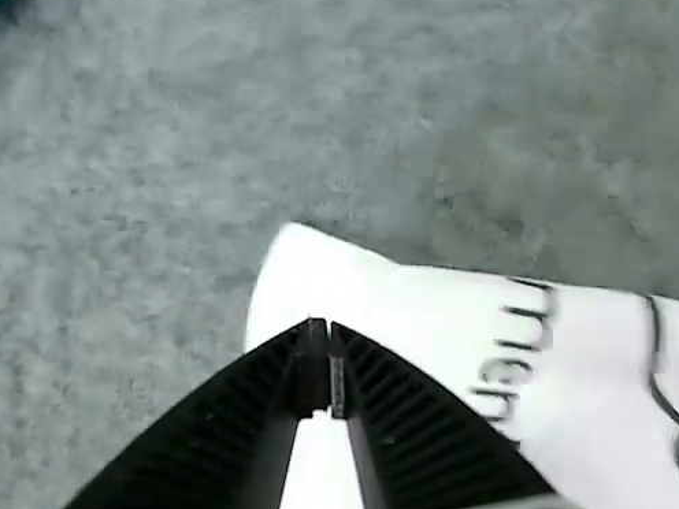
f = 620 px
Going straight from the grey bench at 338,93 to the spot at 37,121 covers 75 millimeters.
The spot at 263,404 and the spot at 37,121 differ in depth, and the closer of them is the spot at 263,404.
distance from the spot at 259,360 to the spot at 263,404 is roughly 12 millimeters
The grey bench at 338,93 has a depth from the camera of 154 millimeters.
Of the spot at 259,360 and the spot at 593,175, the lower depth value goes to the spot at 259,360.
